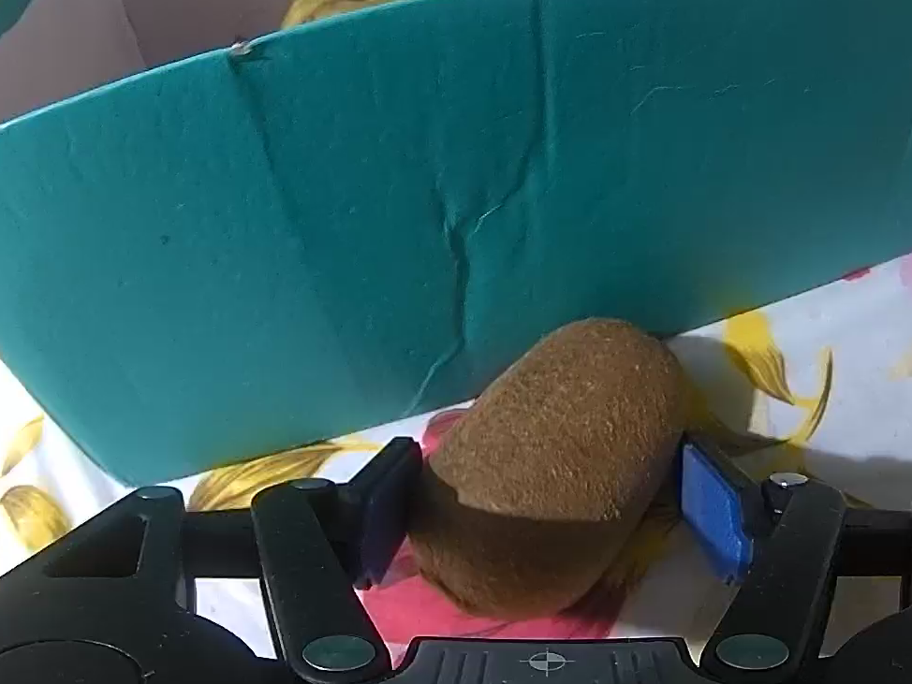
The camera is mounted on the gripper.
- Would a finger opening of 20 millimetres be too small for the brown kiwi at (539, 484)?
- Yes.
- Keeping the teal box at (721, 53) where it is, which way must the brown kiwi be moved to reach it, right or left?
- Right.
- Considering only the vertical axis of the image, is the brown kiwi down or up from the teal box at (721, 53)?
- Down.
